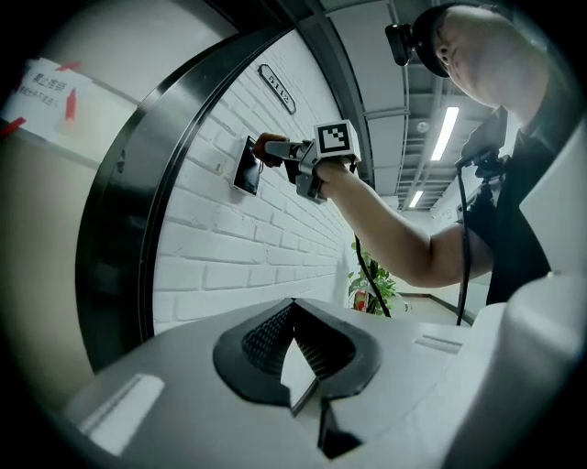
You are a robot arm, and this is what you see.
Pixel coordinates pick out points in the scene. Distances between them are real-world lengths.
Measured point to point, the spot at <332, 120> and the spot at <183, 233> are 66.5 inches apart.
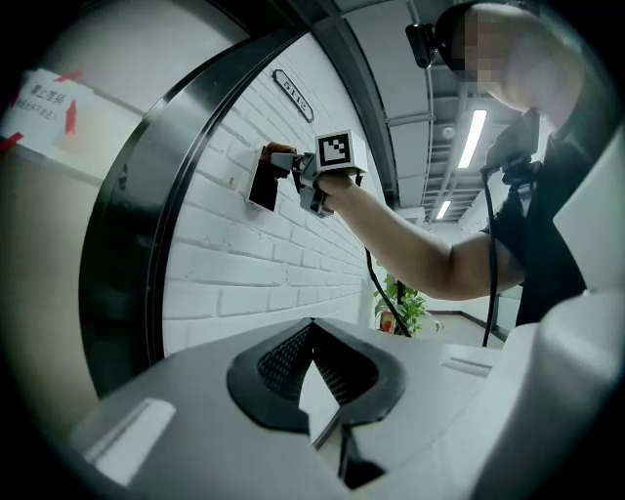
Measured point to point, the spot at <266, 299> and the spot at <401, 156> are 113.8 inches apart.
